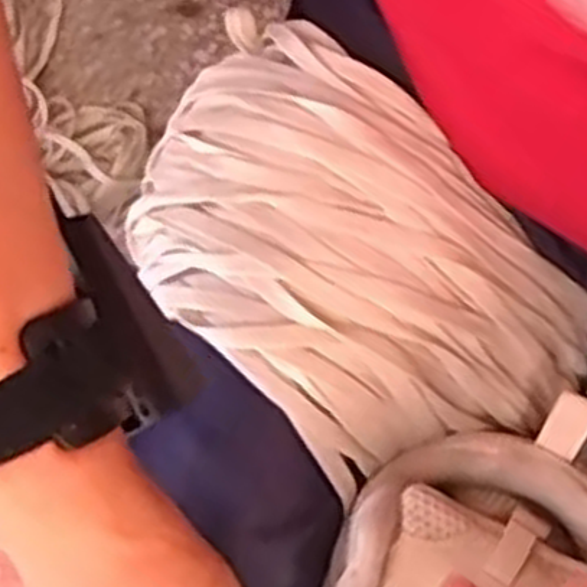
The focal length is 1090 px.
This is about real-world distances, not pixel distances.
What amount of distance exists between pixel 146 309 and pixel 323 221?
0.07 meters

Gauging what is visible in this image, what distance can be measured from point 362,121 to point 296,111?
0.03 meters

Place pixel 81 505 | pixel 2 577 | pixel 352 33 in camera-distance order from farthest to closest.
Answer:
pixel 2 577 → pixel 352 33 → pixel 81 505

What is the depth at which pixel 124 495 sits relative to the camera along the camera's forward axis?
30.1cm

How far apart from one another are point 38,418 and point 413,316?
0.15m

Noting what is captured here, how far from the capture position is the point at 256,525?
38.5cm

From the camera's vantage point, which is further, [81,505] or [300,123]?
[300,123]

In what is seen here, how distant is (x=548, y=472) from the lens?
1.285 ft

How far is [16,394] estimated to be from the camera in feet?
0.93

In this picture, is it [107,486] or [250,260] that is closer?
[107,486]

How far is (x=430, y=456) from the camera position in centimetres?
41.3

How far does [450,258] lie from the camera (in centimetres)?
39.2

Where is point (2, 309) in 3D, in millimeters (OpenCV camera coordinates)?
(-72, 4, 282)

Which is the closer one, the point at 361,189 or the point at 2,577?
the point at 361,189

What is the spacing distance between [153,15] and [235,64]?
54.9 centimetres

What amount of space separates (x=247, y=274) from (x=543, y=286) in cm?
11.2

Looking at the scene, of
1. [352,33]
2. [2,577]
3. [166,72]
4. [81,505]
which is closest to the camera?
[81,505]

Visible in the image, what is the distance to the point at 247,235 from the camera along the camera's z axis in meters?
0.39

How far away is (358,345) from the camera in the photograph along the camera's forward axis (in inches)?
15.14

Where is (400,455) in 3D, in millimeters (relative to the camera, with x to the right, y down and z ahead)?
(41, 61, 415)

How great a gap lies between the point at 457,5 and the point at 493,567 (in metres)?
0.18

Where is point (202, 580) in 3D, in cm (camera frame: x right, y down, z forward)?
(-2.6, 8.2, 31.8)

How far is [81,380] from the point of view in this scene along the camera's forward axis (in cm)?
29.3
